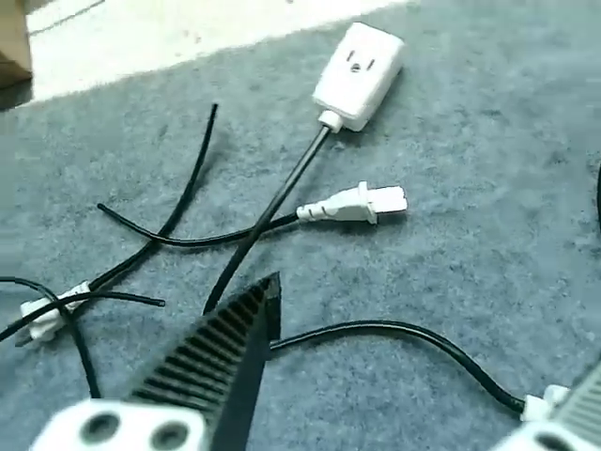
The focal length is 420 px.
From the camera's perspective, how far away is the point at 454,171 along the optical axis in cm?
21.6

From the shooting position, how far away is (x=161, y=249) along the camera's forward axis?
0.24m

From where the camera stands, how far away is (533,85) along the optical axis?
0.22 meters

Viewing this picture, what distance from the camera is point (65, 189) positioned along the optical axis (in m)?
0.26

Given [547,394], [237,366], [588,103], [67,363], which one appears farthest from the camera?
[67,363]

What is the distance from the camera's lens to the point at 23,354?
9.65 inches

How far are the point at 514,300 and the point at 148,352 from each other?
0.614ft

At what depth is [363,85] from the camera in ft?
0.70

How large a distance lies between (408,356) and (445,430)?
3.5 cm

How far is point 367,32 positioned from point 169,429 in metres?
0.21

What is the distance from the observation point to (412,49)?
0.23 meters

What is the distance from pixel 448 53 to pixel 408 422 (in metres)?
0.19

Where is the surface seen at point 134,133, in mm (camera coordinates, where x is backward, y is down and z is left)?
(-261, -56, 102)

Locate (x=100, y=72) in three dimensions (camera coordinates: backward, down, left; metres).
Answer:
(-0.276, -0.099, 0.129)

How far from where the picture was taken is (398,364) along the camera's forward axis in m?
0.20

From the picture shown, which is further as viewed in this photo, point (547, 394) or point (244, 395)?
point (547, 394)

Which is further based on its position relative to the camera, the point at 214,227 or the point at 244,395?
the point at 214,227
